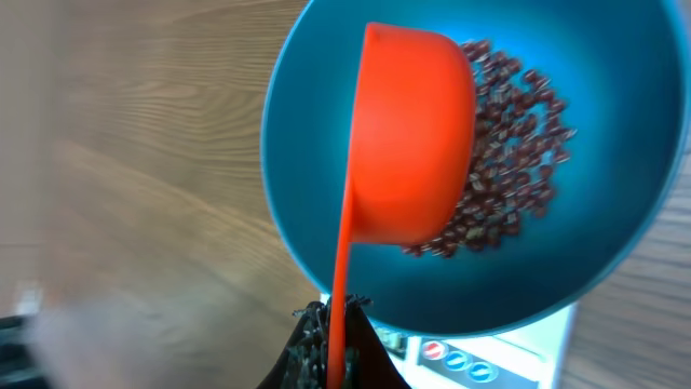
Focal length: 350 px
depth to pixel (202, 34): 41 cm
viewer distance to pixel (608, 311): 18 cm
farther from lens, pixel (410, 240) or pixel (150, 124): pixel (150, 124)
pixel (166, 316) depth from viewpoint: 42 cm
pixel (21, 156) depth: 66 cm
